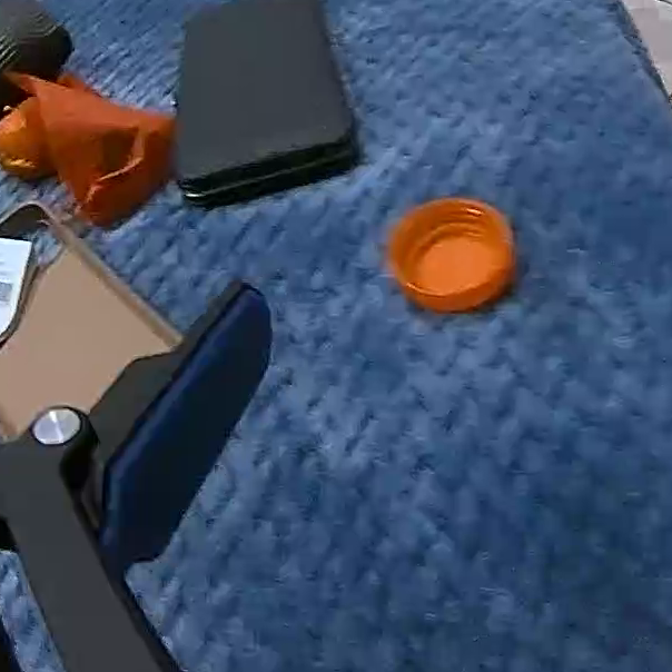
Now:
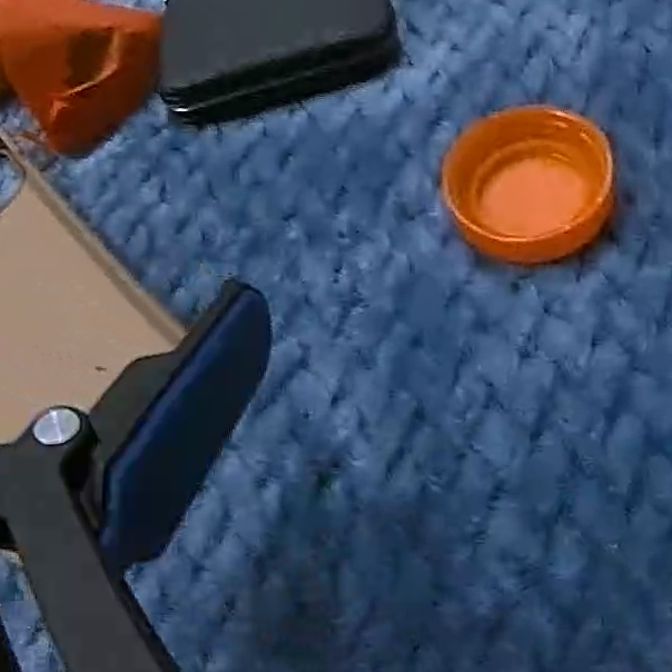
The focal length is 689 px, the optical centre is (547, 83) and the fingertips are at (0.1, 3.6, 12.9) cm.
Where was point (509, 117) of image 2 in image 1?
[438, 206]
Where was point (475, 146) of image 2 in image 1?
[413, 227]
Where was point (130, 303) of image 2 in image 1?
[159, 337]
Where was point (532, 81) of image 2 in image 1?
[457, 178]
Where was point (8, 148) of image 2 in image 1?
[50, 219]
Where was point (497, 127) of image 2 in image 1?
[430, 213]
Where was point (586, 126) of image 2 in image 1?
[495, 213]
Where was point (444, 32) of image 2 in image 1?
[395, 138]
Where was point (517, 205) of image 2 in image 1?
[443, 270]
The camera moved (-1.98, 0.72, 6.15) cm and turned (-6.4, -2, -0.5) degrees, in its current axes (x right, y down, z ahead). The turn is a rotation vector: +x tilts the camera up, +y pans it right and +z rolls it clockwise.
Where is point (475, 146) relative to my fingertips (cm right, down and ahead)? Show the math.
Same point in image 1: (413, 227)
Lens distortion: too large to triangulate
Depth by eye: about 16.7 cm
Right of the camera = (x - centre x) * depth / focal length = (475 - 547) * 16.7 / 689 = -1.7 cm
Down from the camera = (y - centre y) * depth / focal length = (146 - 83) * 16.7 / 689 = 1.5 cm
Offset = (right, down, depth) - fingertips = (-1.7, 1.5, 16.7) - (0.1, 3.6, 12.9) = (-1.8, -2.1, 3.8) cm
Would the fingertips close on that exact spot? no
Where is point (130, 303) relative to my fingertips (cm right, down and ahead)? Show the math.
Same point in image 1: (159, 337)
Lens distortion: too large to triangulate
Depth by eye: about 14.0 cm
Right of the camera: about -10.2 cm
Down from the camera: about 5.4 cm
Offset = (right, down, depth) - fingertips = (-10.2, 5.4, 14.0) - (0.1, 3.6, 12.9) = (-10.3, 1.8, 1.1) cm
Would the fingertips close on that exact spot? no
